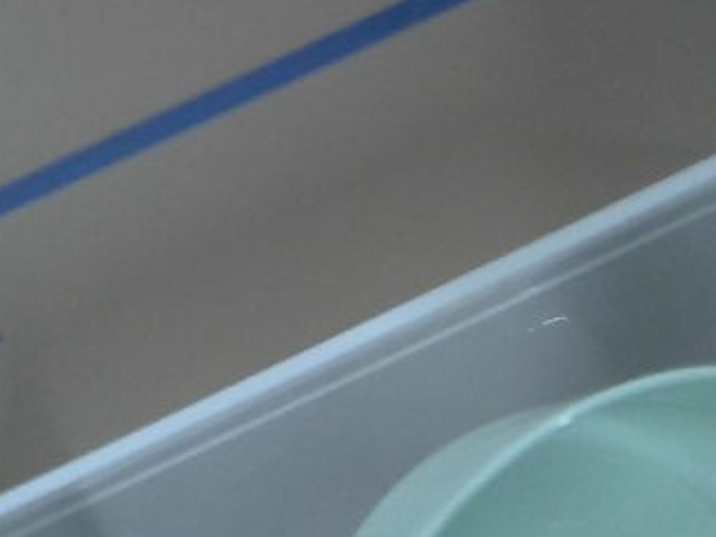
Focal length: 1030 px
Question: Taking depth into account, what's the distance between pixel (338, 396) and pixel (400, 320) in inches?
Answer: roughly 1.2 inches

Question: At what distance from the camera does pixel (27, 9) appear in inches?
Answer: I'd estimate 13.3 inches.

Question: the depth at pixel (338, 396) in inches?
Answer: 13.1 inches, roughly.

